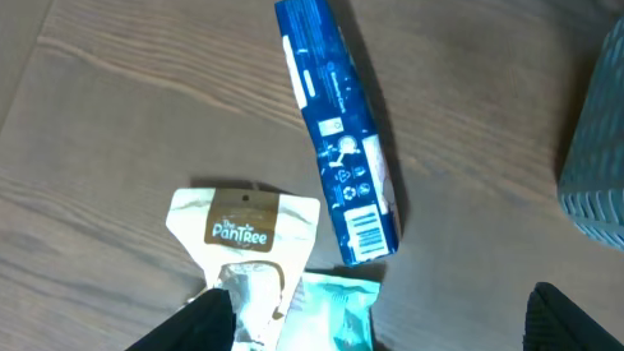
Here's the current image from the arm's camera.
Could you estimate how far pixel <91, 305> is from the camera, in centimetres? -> 50.2
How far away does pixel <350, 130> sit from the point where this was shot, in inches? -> 15.3
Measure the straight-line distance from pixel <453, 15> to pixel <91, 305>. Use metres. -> 0.530
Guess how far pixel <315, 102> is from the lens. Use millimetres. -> 399
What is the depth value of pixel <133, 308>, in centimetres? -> 49.1
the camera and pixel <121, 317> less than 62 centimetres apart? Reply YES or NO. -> YES
